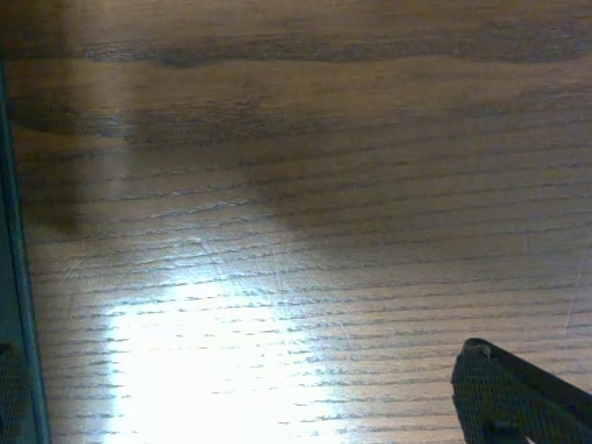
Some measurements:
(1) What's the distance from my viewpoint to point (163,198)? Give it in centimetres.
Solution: 12.2cm
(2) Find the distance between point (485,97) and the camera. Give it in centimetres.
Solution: 12.5cm
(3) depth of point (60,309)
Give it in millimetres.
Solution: 125mm
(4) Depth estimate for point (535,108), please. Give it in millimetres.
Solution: 127mm
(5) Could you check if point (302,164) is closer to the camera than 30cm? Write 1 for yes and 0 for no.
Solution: 1
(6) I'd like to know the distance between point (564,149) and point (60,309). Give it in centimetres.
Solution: 15.0cm
